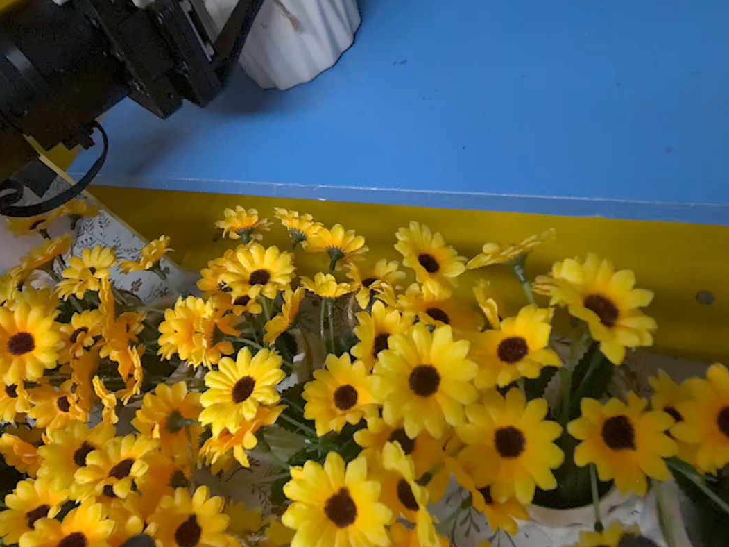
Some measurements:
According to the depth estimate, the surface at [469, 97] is 26.1 cm from the camera.
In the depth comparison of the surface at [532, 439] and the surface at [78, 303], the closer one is the surface at [532, 439].
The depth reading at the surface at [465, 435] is 18.0 cm.
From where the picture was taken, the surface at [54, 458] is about 24.5 cm away.
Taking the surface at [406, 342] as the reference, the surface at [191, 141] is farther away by 17.6 cm.
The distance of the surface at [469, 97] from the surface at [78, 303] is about 28.4 cm.
